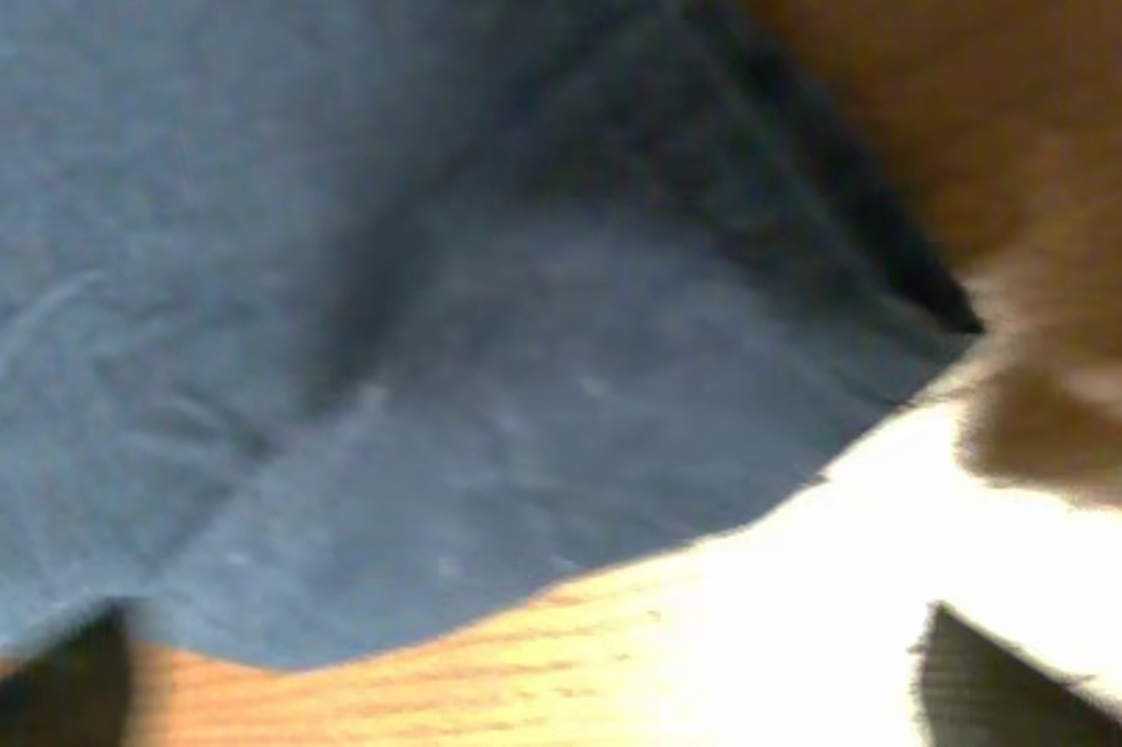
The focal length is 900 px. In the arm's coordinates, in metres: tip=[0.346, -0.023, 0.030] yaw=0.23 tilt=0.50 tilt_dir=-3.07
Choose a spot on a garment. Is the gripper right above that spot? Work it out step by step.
Garment: pixel (284, 267)
Going straight down, the gripper lands at: (661, 490)
Error right in the image: about -0.069 m
Error up in the image: about 0.023 m
Image right, in the arm's axes = (cos(yaw), sin(yaw)) = (cos(0.23), sin(0.23)) = (0.974, 0.228)
Image up, in the arm's axes = (-sin(yaw), cos(yaw)) = (-0.228, 0.974)
Move = error right * image right + error up * image up = -0.069 * (0.974, 0.228) + 0.023 * (-0.228, 0.974) = (-0.072, 0.007) m
New position = tip + move = (0.346, -0.023) + (-0.072, 0.007) = (0.274, -0.016) m
Length of the move = sqrt((-0.072)^2 + 0.007^2) = 0.072 m
Lined up (within 0.02 m)? 0.072 >= 0.02, so no
